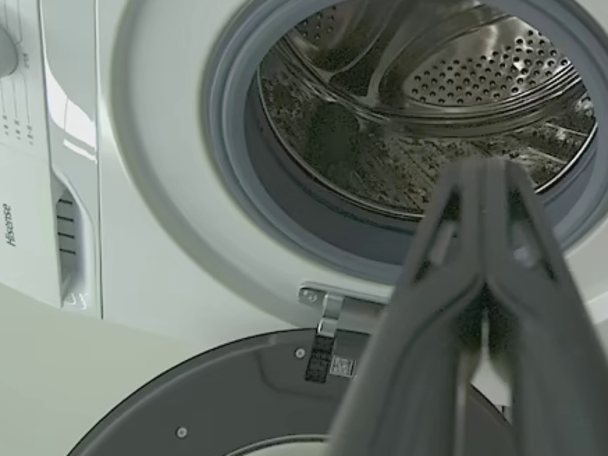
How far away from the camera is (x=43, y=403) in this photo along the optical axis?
1.46 metres

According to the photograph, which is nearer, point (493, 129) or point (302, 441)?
point (302, 441)

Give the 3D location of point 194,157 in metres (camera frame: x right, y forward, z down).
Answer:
(-0.087, 0.596, -0.059)

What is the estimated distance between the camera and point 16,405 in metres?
1.45

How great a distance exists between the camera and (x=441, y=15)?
85.5 centimetres

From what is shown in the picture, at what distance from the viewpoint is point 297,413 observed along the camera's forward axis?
637 mm

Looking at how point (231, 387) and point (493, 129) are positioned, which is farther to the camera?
point (493, 129)

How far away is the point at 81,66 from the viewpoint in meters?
0.53

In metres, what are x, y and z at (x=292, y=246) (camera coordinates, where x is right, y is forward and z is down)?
(-0.009, 0.656, 0.016)

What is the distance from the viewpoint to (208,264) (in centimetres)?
67.2

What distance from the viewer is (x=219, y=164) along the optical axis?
59.9 cm

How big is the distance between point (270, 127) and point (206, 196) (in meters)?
0.08

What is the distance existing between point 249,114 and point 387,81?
16.54 inches

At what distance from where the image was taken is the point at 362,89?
0.97 m

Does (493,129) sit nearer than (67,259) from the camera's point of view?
No

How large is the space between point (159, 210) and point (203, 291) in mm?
97

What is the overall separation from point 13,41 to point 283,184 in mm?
230

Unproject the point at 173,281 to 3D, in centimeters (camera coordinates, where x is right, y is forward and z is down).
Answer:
(-11.5, 68.7, 4.7)

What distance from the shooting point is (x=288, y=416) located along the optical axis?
2.086 ft

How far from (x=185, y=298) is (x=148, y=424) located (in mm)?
117

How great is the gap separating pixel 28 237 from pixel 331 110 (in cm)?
40.8
